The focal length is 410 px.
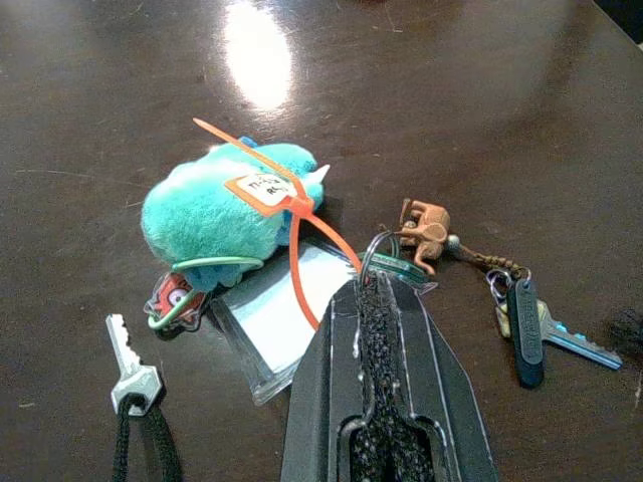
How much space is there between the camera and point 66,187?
254 mm

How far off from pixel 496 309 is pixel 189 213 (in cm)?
14.4

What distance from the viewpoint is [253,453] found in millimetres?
164

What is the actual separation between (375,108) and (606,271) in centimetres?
16.0

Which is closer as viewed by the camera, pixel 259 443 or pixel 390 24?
pixel 259 443

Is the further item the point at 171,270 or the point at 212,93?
the point at 212,93

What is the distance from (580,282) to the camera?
18.8cm

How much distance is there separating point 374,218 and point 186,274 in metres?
0.099

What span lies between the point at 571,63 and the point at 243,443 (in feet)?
0.990

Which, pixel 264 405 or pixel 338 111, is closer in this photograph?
pixel 264 405

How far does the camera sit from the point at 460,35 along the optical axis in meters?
0.300

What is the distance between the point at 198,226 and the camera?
0.177 metres

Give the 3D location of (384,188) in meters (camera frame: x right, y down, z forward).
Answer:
(0.033, -0.029, 0.230)

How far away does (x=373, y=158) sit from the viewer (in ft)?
0.796

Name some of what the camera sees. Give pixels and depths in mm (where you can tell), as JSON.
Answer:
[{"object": "clear plastic tag", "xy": [276, 316]}, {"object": "loose key", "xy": [129, 368], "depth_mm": 185}, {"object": "teal plush toy", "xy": [216, 205], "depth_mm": 179}]

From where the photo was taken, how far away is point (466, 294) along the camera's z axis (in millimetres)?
194

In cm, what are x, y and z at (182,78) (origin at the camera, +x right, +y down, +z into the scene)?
(-10.6, -12.0, 30.4)

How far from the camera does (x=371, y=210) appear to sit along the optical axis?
0.222m
